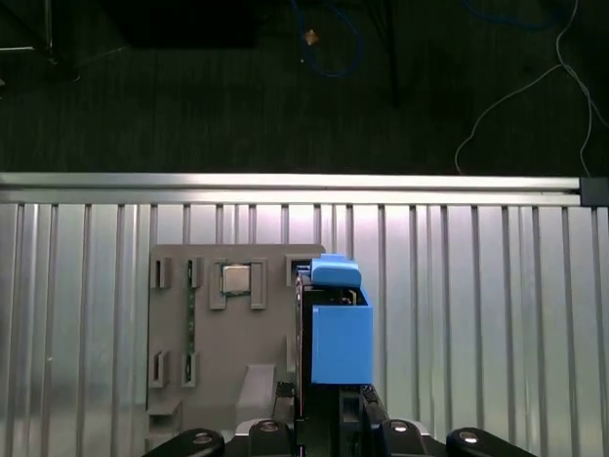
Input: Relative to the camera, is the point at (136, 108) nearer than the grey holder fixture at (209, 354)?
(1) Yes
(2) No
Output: (2)
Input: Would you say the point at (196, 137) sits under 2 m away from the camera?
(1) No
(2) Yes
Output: (2)
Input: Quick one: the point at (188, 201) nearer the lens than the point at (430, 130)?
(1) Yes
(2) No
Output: (1)
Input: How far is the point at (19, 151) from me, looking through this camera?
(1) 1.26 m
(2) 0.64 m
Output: (1)
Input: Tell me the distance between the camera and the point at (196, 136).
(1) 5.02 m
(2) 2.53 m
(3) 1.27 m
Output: (3)
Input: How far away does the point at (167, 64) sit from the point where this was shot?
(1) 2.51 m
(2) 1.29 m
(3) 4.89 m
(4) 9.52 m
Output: (2)
